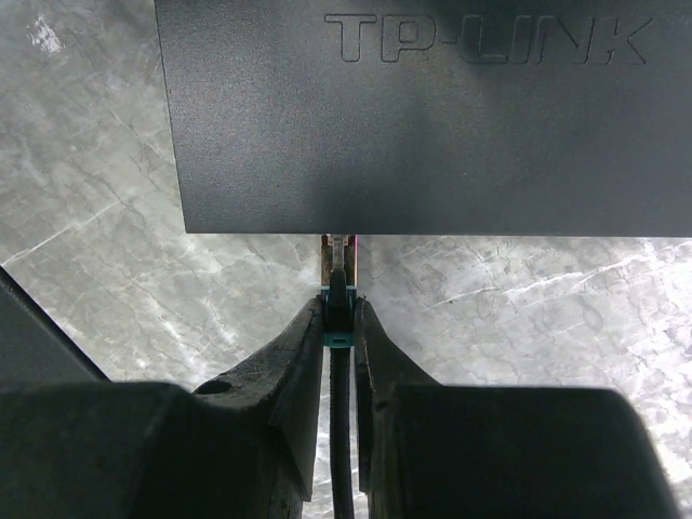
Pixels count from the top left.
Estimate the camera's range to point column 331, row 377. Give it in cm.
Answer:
13.9 cm
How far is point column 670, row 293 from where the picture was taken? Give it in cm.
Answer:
15.2 cm
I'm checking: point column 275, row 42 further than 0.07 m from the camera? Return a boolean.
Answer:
True
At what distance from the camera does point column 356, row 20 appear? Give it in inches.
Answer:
4.0 in
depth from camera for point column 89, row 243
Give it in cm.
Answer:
14.7 cm
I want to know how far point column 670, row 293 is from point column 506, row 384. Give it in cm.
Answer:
6.7 cm
